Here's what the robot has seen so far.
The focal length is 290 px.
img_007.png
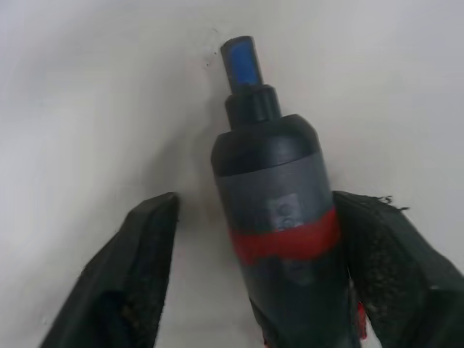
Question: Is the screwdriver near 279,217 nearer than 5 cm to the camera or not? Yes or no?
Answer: no

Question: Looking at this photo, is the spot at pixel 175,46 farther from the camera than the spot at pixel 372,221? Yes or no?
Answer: yes

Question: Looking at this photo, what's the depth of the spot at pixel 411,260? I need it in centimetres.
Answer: 6.0 cm

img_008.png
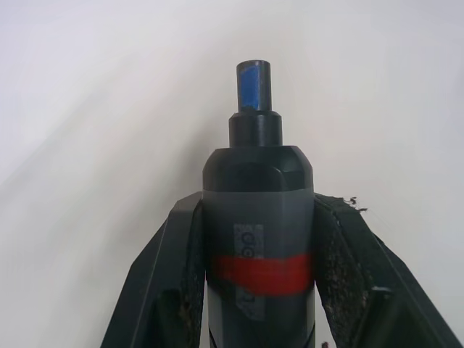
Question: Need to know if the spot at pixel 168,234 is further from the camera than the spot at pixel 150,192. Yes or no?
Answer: no

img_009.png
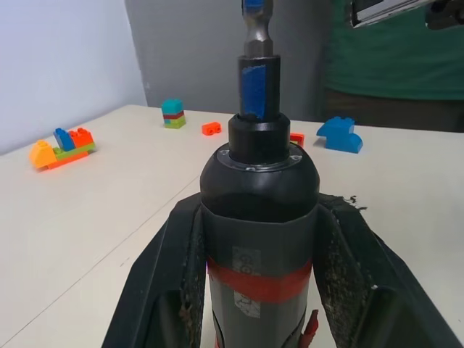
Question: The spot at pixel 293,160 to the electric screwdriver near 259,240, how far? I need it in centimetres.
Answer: 2.3 cm

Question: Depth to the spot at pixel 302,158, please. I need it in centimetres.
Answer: 7.8 cm

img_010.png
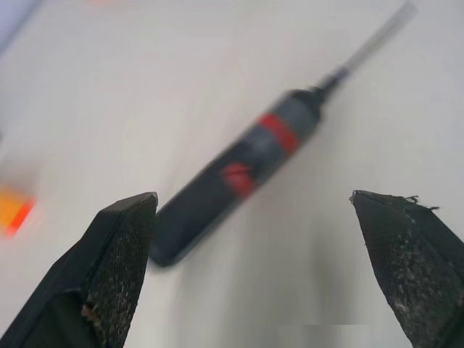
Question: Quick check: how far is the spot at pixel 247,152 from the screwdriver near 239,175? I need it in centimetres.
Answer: 1.6 cm

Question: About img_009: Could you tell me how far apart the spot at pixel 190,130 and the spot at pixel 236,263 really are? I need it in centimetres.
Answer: 51.0 cm

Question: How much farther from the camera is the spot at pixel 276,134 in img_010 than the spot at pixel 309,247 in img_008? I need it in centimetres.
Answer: 10.7 cm

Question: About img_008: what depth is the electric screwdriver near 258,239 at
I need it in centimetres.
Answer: 7.4 cm

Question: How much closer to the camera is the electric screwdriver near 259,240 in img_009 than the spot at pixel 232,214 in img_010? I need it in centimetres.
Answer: 12.7 cm

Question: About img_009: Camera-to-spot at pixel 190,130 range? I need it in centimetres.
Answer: 56.9 cm

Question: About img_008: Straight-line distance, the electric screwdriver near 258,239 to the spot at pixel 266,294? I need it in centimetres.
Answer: 1.5 cm

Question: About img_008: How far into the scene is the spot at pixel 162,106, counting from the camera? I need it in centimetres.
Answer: 15.8 cm

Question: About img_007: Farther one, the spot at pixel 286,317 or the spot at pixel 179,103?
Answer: the spot at pixel 179,103

